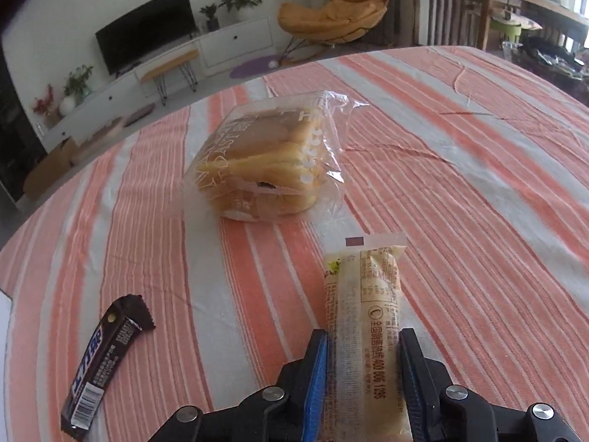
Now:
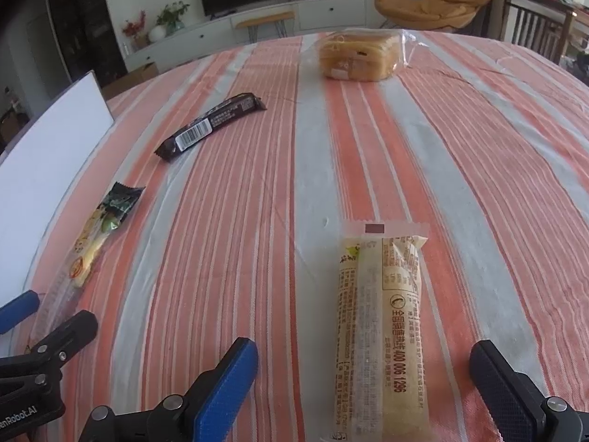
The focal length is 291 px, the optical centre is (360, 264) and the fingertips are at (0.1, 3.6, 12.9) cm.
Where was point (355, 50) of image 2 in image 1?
[252, 179]
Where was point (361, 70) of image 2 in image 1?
[272, 206]
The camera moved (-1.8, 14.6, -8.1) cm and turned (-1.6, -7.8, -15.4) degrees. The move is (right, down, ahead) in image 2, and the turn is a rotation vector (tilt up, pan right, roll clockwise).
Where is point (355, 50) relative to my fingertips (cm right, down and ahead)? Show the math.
In image 1: (252, 179)
Lens distortion: too large to triangulate
Depth: about 22.3 cm
Right of the camera: about -0.5 cm
Down from the camera: about -20.6 cm
Offset = (right, down, depth) - fingertips = (-0.5, -20.6, 22.3) - (0.1, 3.6, 12.9) = (-0.6, -24.2, 9.4) cm
Is that point where the fingertips would close? no
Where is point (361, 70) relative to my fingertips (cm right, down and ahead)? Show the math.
In image 1: (272, 206)
Lens distortion: too large to triangulate
Depth: about 23.8 cm
Right of the camera: about 0.1 cm
Down from the camera: about -19.0 cm
Offset = (right, down, depth) - fingertips = (0.1, -19.0, 23.8) - (0.1, 3.6, 12.9) = (0.0, -22.6, 10.9) cm
Is that point where the fingertips would close? no
